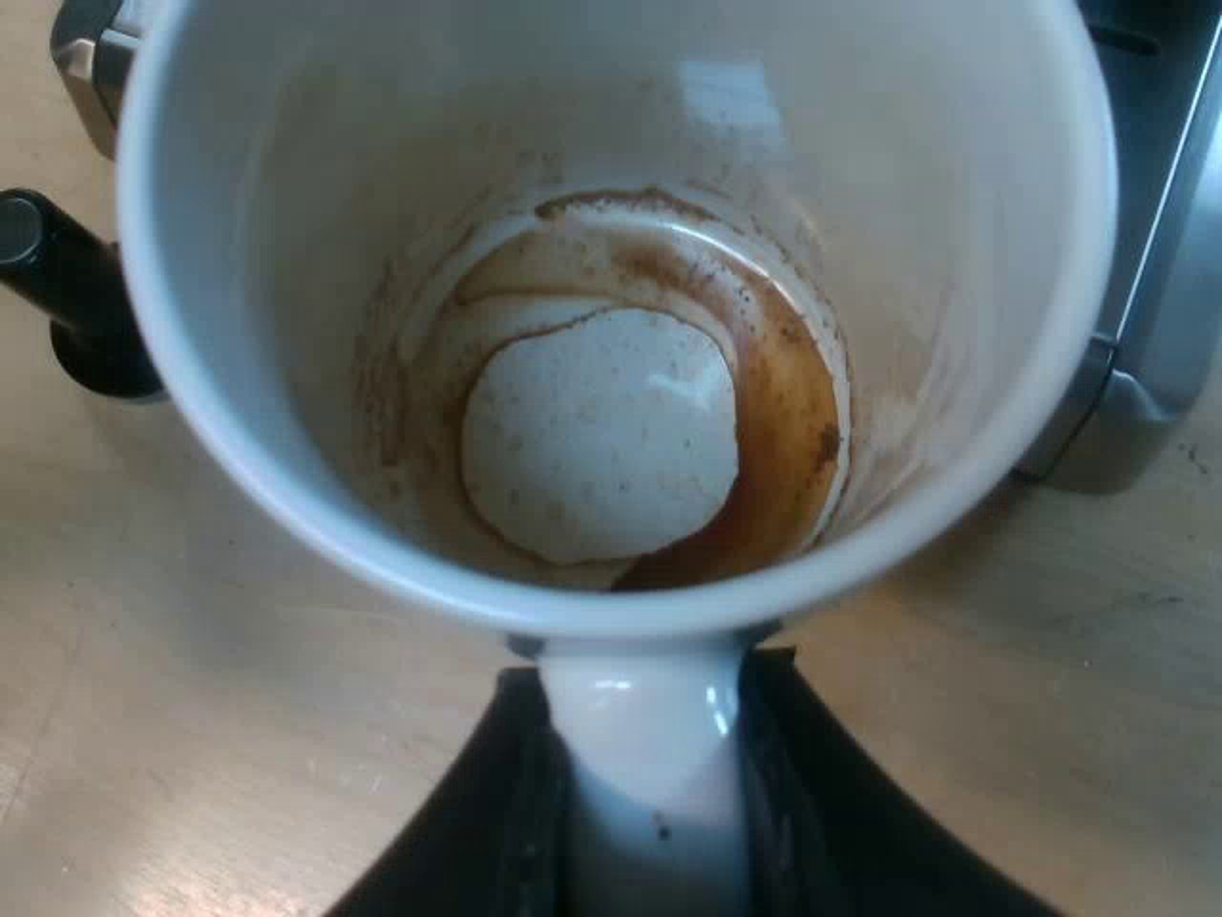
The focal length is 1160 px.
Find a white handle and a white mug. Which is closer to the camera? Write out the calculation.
White handle: at (642, 717), depth ≈ 9.8 cm
White mug: at (919, 148), depth ≈ 12.5 cm
Comparison: 9.8 < 12.5
Answer: white handle
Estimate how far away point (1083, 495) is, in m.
0.322
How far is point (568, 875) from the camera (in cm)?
9.8
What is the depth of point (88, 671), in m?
0.338
